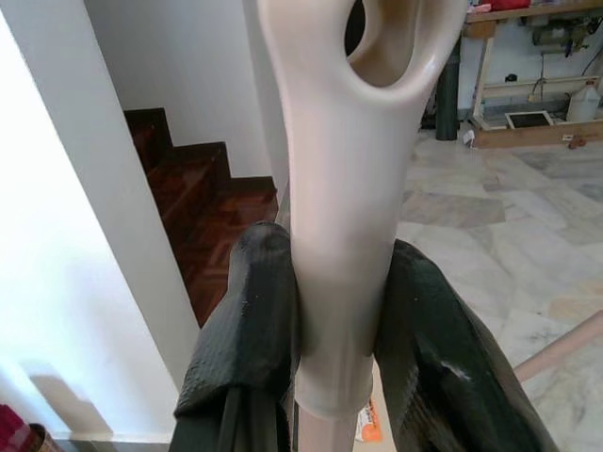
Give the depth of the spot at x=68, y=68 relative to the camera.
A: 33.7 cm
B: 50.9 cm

B

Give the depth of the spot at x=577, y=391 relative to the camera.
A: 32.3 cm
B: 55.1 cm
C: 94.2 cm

C

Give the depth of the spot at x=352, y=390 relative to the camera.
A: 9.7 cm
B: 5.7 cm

A

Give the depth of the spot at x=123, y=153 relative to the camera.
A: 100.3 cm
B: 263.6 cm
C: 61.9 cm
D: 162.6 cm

C

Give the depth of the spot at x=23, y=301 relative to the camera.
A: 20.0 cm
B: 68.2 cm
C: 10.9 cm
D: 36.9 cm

B

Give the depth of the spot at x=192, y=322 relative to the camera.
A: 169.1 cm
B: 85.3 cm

B

